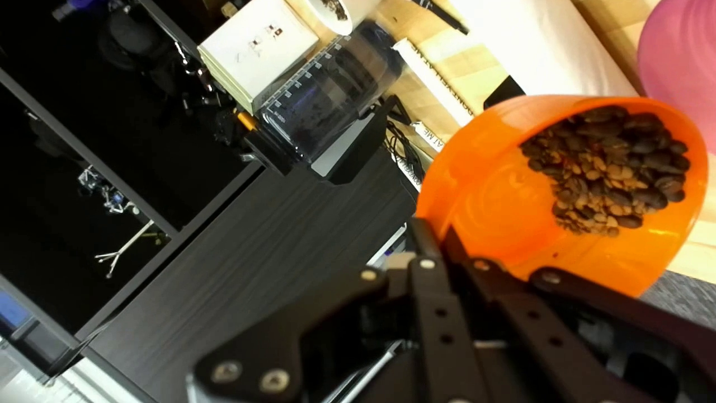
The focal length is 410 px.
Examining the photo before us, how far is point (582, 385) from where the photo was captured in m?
0.07

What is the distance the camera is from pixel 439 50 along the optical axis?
0.44 m

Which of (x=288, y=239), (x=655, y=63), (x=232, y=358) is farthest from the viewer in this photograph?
(x=288, y=239)

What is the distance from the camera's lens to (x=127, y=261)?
1.20m

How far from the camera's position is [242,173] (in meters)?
1.13

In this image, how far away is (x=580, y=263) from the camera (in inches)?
7.80

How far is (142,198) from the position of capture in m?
1.08

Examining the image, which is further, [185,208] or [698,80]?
[185,208]

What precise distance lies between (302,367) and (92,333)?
3.985 feet

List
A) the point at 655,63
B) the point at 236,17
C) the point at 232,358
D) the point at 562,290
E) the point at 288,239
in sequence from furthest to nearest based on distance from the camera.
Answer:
the point at 288,239 > the point at 236,17 > the point at 655,63 > the point at 562,290 > the point at 232,358

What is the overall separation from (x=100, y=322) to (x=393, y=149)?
886 millimetres

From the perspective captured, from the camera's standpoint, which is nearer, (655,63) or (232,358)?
(232,358)

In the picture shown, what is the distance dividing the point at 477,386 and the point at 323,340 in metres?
0.04

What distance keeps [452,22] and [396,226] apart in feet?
2.62

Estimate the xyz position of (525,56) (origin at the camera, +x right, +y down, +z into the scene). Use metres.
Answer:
(0.107, -0.094, 0.265)

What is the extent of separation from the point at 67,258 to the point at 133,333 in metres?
0.31

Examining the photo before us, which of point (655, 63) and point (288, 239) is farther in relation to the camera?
point (288, 239)

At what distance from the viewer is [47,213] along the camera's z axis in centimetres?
118.5

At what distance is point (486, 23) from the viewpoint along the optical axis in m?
0.27

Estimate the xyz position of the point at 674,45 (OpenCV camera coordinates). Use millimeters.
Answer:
(159, -79, 206)

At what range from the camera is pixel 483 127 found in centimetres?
15.9

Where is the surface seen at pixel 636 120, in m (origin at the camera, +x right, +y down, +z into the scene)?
(0.103, -0.031, 0.153)

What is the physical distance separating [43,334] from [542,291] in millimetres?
1379
